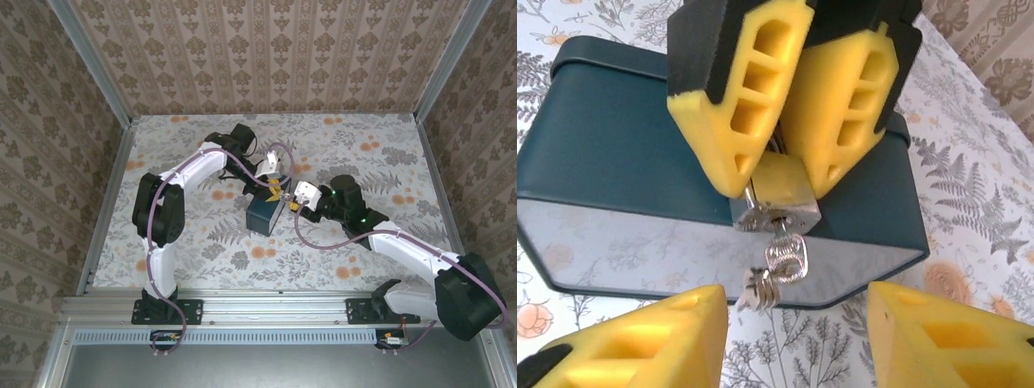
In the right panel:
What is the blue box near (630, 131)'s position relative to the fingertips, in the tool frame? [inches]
left 2.4, up 0.9, forward 2.4
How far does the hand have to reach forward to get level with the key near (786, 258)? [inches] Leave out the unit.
1.0
